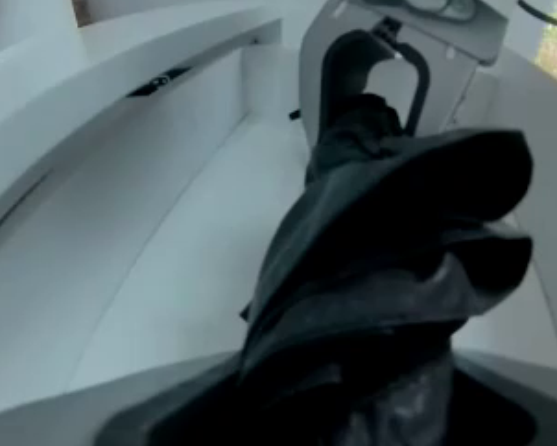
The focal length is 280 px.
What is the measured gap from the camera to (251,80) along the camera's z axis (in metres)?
0.306

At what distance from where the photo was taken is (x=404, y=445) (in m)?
0.065

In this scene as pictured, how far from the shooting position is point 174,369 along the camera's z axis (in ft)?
0.294

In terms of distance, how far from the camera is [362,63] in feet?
0.586

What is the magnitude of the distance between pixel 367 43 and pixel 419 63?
1.49 inches

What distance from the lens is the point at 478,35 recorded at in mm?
104

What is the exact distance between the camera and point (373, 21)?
130 millimetres

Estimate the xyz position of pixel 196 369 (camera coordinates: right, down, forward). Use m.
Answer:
(-0.029, 0.050, 0.090)

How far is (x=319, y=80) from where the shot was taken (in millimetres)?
167

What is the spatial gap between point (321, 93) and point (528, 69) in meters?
0.211

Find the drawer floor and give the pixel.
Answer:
(155, 246)

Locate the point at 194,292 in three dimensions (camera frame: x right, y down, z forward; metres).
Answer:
(-0.055, 0.045, 0.178)

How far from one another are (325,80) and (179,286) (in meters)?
0.165

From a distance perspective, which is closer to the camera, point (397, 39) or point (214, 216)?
point (397, 39)

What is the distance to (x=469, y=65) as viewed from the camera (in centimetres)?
11.6

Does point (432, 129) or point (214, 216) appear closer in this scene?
point (432, 129)

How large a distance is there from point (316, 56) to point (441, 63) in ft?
0.253
